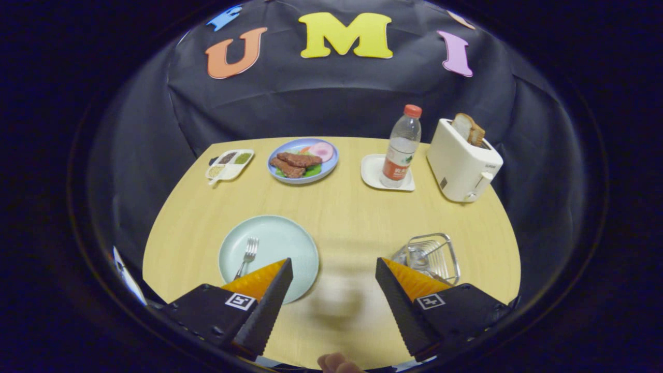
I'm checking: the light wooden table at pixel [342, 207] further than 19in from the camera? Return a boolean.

false

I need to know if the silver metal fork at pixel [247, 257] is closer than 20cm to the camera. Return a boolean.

false

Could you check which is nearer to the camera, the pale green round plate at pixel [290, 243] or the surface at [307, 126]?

the pale green round plate at pixel [290, 243]

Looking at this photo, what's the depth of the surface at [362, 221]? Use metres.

roughly 0.341m

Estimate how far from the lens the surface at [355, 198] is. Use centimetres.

roughly 38.9cm

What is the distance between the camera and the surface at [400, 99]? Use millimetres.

roughly 534mm

